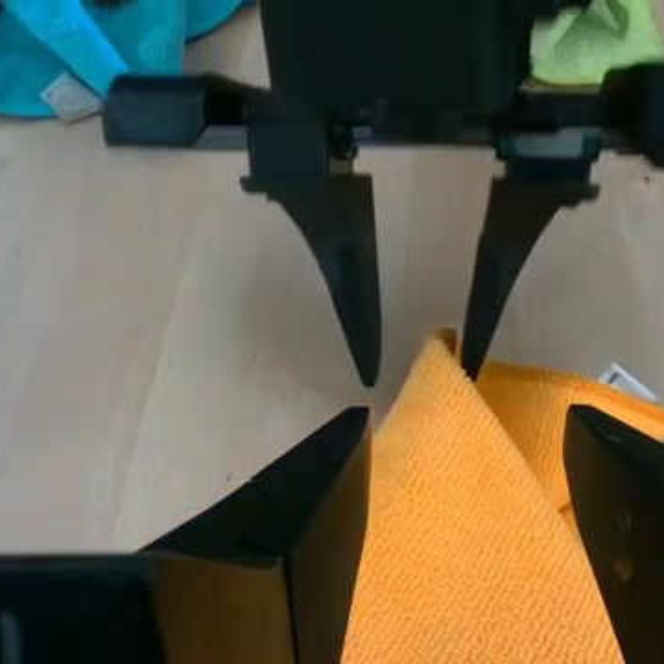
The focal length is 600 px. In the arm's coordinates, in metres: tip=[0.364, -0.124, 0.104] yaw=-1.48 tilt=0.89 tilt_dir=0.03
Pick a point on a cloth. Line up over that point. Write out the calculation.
Cloth: at (474, 589)
Where the gripper would land: (429, 532)
Offset right in the image ≈ 0.013 m
Offset up in the image ≈ -0.014 m
Image right, in the arm's axes = (cos(yaw), sin(yaw)) = (cos(-1.48), sin(-1.48)) = (0.091, -0.996)
Image up, in the arm's axes = (-sin(yaw), cos(yaw)) = (0.996, 0.091)
Move = offset right × image right + offset up × image up = 0.013 × (0.091, -0.996) + (-0.014) × (0.996, 0.091) = (-0.013, -0.014) m
Goal = tip + move = (0.364, -0.124) + (-0.013, -0.014) = (0.351, -0.138) m
Length of the move = √((-0.013)² + (-0.014)²) = 0.019 m
Already lined up (within 0.02 m)? 0.019 < 0.02, so yes
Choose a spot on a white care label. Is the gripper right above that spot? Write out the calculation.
White care label: at (69, 98)
Where the gripper would land: (429, 532)
Offset right in the image ≈ -0.170 m
Offset up in the image ≈ 0.209 m
Image right, in the arm's axes = (cos(yaw), sin(yaw)) = (cos(-1.48), sin(-1.48)) = (0.091, -0.996)
Image up, in the arm's axes = (-sin(yaw), cos(yaw)) = (0.996, 0.091)
Move = offset right × image right + offset up × image up = -0.170 × (0.091, -0.996) + 0.209 × (0.996, 0.091) = (0.193, 0.188) m
Goal = tip + move = (0.364, -0.124) + (0.193, 0.188) = (0.557, 0.064) m
Length of the move = √(0.193² + 0.188²) = 0.269 m
Lined up (within 0.02 m)? 0.269 ≥ 0.02, so no
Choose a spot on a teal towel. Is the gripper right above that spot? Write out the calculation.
Teal towel: at (54, 45)
Where the gripper would land: (429, 532)
Offset right in the image ≈ -0.171 m
Offset up in the image ≈ 0.218 m
Image right, in the arm's axes = (cos(yaw), sin(yaw)) = (cos(-1.48), sin(-1.48)) = (0.091, -0.996)
Image up, in the arm's axes = (-sin(yaw), cos(yaw)) = (0.996, 0.091)
Move = offset right × image right + offset up × image up = -0.171 × (0.091, -0.996) + 0.218 × (0.996, 0.091) = (0.202, 0.190) m
Goal = tip + move = (0.364, -0.124) + (0.202, 0.190) = (0.566, 0.066) m
Length of the move = √(0.202² + 0.190²) = 0.277 m
Lined up (within 0.02 m)? 0.277 ≥ 0.02, so no
